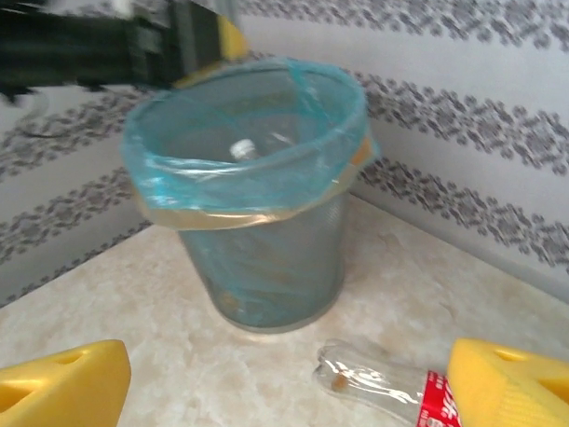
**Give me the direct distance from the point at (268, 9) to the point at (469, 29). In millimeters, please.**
The distance is about 361 mm.

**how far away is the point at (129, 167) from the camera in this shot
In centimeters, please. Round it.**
About 35 cm.

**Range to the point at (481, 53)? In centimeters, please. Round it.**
It's roughly 43 cm from the lens.

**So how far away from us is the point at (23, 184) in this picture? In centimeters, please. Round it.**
I'd say 61 cm.

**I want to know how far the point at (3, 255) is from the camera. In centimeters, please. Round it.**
About 63 cm from the camera.

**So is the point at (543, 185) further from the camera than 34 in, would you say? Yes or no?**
no

